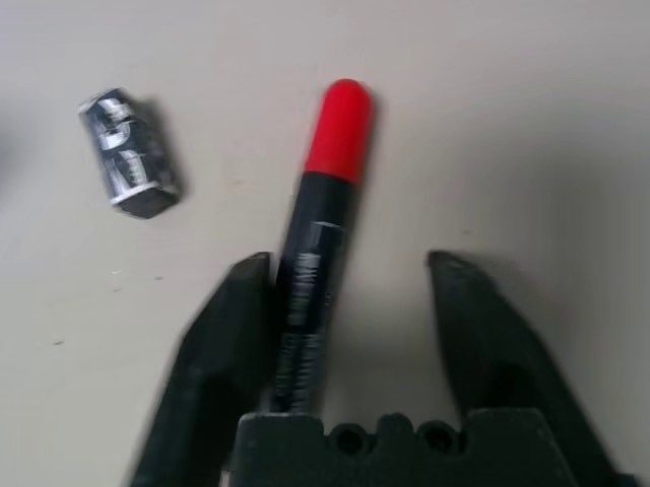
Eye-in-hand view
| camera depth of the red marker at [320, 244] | 0.12 m |
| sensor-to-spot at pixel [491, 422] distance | 0.06 m |
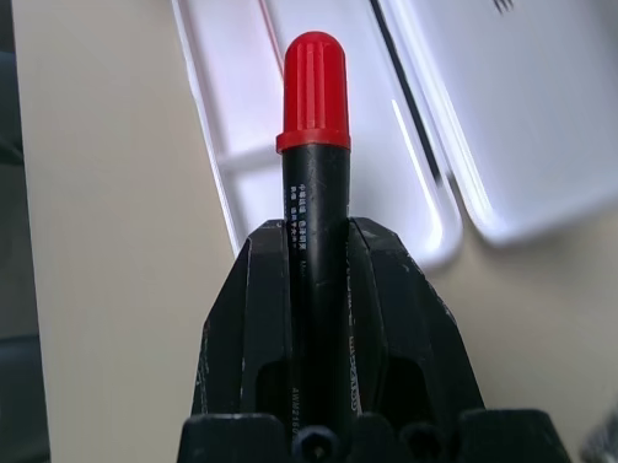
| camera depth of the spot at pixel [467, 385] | 0.08 m |
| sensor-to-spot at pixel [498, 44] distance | 0.16 m |
